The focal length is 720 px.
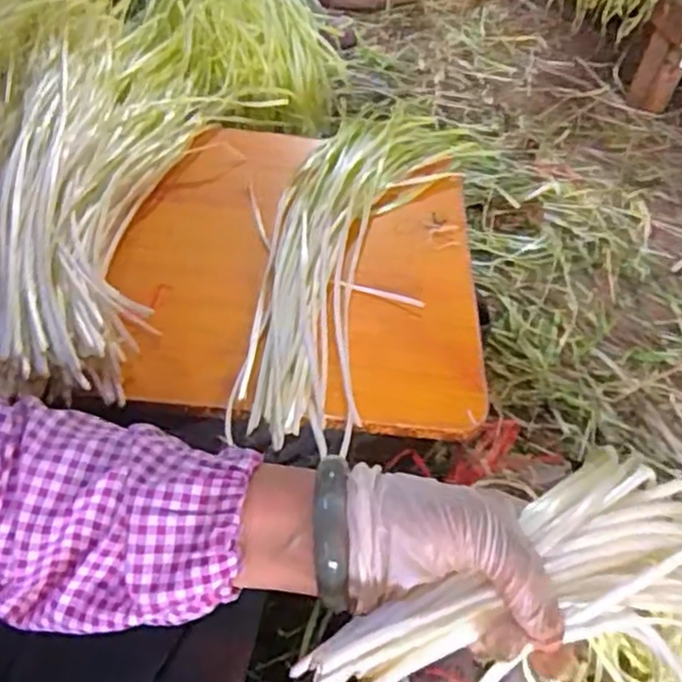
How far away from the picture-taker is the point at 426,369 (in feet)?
2.223

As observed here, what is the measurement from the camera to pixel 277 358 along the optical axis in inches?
24.90

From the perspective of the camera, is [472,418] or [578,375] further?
[578,375]

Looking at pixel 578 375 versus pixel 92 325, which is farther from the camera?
pixel 578 375

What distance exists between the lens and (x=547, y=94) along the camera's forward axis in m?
1.572

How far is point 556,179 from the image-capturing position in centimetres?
134.1

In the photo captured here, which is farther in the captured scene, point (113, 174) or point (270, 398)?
point (113, 174)

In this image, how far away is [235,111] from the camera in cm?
90.3

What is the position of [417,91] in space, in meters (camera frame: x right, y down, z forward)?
(0.164, -0.545, 1.545)

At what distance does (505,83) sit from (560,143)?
0.725ft

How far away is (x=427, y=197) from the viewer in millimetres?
817

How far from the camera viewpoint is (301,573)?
357 millimetres

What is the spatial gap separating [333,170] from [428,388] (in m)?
0.292

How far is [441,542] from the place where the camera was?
0.339 m

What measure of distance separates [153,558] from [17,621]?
0.103 m

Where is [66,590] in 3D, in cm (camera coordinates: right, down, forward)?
(-13.8, 12.4, 36.8)

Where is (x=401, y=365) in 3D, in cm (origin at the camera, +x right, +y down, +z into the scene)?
(5.5, 2.1, 67.9)

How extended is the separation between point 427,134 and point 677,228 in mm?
664

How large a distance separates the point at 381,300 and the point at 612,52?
4.058 ft

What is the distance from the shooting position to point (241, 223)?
769mm

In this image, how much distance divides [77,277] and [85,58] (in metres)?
0.348

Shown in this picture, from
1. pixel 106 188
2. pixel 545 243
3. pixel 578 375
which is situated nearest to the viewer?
pixel 106 188

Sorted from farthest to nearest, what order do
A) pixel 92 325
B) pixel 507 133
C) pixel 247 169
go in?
pixel 507 133
pixel 247 169
pixel 92 325
